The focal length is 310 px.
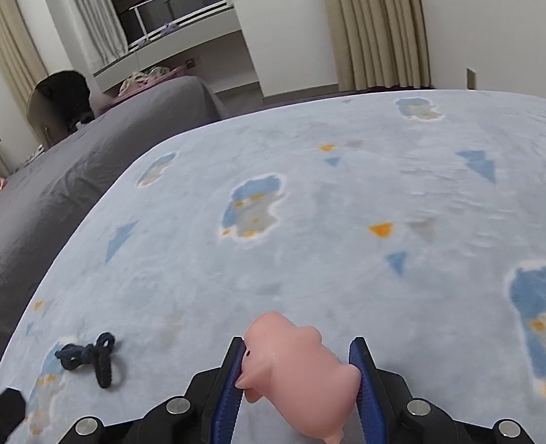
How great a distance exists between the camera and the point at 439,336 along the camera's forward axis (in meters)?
0.13

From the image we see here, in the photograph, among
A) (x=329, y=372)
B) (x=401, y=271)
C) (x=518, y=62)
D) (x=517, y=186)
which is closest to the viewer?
(x=329, y=372)

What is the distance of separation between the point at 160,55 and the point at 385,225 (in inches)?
98.33

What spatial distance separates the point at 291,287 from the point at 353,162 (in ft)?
0.46

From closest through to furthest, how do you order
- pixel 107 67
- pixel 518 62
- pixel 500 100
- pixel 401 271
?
1. pixel 401 271
2. pixel 500 100
3. pixel 518 62
4. pixel 107 67

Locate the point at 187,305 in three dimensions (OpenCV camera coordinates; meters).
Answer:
(-0.057, 0.053, 0.193)

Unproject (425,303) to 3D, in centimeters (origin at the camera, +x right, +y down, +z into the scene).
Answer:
(7.9, 4.0, 14.2)

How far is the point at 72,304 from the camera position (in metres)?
0.24

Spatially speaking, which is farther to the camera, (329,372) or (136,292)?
(136,292)

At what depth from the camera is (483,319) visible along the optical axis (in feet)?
0.41

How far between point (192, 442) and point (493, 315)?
14.6cm

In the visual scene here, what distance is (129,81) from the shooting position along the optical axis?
211.6cm

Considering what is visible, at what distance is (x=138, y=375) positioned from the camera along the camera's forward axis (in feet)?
0.52

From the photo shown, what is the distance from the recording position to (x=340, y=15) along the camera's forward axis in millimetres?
1428

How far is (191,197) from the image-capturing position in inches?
11.97

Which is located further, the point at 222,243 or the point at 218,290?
the point at 222,243

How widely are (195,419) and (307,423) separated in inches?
1.41

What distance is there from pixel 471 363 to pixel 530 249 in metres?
0.09

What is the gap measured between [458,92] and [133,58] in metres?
2.52

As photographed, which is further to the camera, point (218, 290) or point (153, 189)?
point (153, 189)

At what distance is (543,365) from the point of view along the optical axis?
92 millimetres

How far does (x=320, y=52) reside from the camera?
1699mm

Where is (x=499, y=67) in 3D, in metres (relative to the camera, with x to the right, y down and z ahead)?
(0.644, -0.504, 0.662)
